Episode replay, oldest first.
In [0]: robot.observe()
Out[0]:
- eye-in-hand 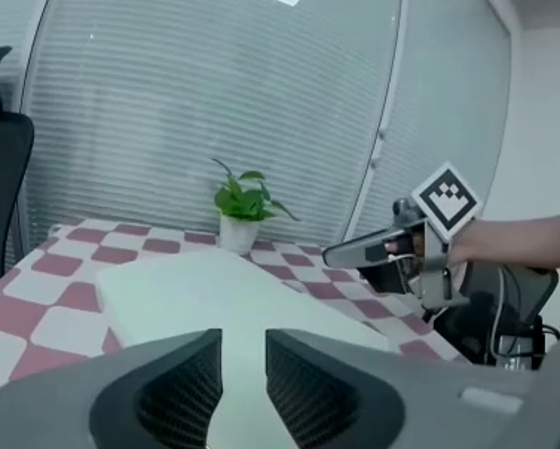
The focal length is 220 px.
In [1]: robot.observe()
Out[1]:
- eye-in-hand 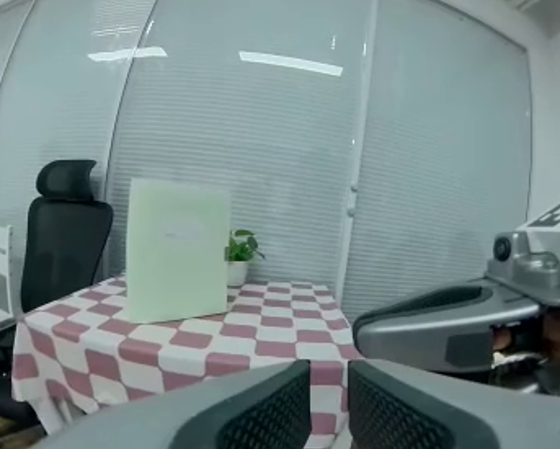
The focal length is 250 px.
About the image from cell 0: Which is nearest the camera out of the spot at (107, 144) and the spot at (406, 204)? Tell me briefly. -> The spot at (406, 204) is closer.
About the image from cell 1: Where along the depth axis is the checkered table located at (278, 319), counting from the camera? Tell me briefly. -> 64.2 centimeters or so.
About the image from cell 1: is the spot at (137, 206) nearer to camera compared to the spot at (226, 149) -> yes
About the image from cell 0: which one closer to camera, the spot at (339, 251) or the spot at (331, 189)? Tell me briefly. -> That would be the spot at (339, 251).
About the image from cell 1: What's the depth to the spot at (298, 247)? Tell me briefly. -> Maybe 105.4 centimeters.
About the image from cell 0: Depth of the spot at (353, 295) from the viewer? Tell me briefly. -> I'd estimate 50.8 centimeters.
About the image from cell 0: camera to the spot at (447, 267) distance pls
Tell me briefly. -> Roughly 23.0 centimeters.
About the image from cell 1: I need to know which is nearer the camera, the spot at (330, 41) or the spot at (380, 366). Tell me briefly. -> That would be the spot at (380, 366).
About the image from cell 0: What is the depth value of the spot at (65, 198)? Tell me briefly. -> Maybe 46.6 centimeters.
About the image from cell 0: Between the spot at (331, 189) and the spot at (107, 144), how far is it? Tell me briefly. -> Close to 69.8 centimeters.
